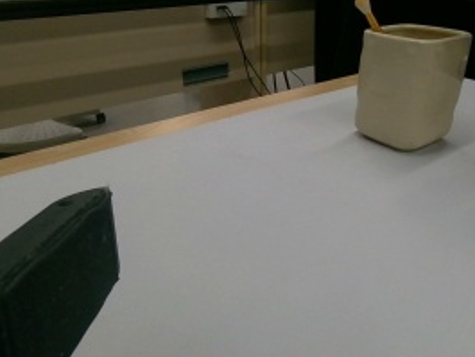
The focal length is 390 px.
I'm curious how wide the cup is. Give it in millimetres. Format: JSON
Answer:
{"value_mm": 99}
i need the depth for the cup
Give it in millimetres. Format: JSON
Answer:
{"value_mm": 350}
